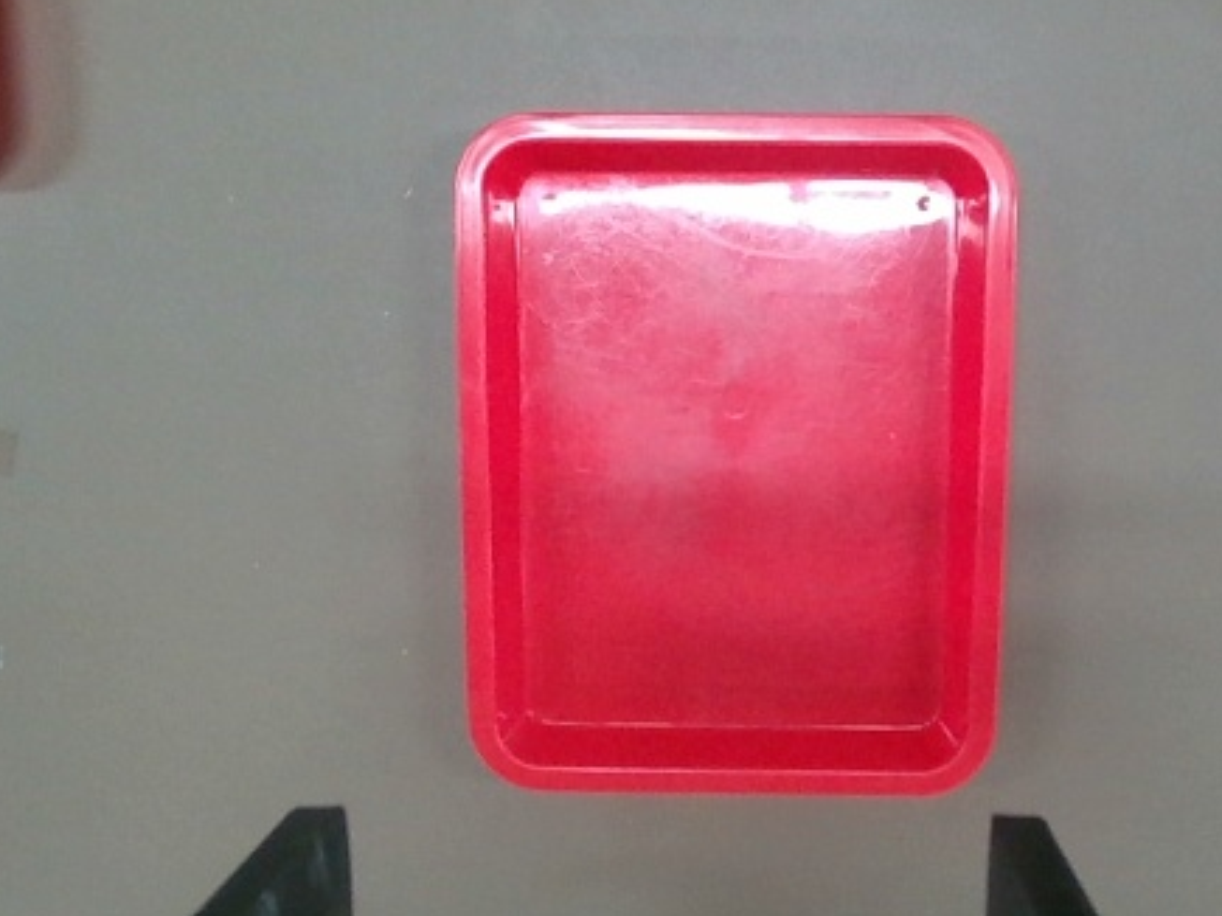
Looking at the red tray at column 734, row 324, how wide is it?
It measures about 0.262 metres.
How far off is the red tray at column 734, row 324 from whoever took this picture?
Approximately 0.545 metres.
